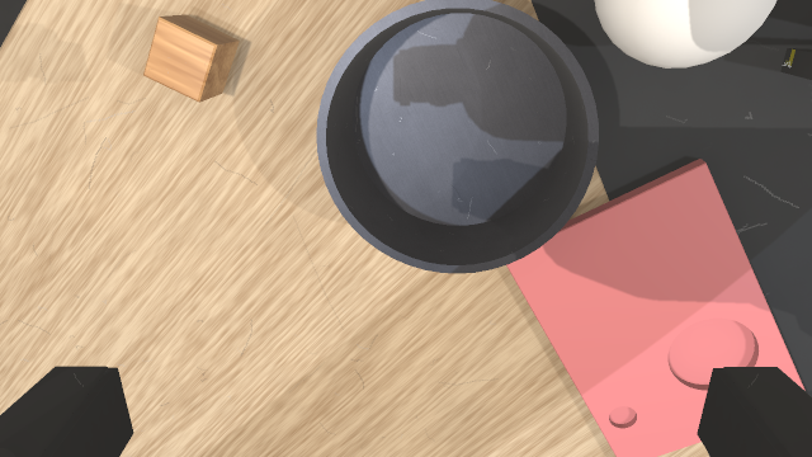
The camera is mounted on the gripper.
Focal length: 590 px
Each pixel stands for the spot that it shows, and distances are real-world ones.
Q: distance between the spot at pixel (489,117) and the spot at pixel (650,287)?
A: Approximately 12.2cm.
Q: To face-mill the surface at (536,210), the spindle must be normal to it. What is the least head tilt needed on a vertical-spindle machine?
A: Approximately 85°.
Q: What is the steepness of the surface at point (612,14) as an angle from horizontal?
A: Approximately 69°.
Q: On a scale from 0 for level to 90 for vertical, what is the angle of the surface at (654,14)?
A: Approximately 37°.
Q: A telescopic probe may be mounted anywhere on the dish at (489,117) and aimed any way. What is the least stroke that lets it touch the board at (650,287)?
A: Approximately 1.5cm.
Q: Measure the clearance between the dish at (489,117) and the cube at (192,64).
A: Approximately 5.6cm.
